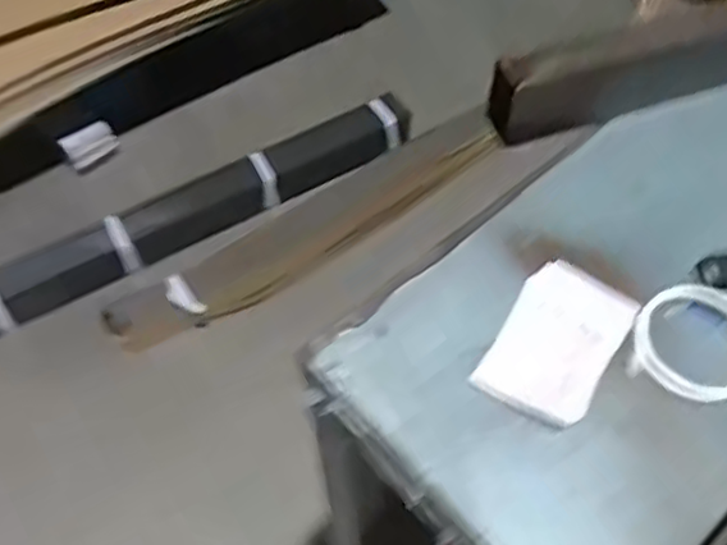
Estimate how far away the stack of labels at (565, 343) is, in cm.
62.2
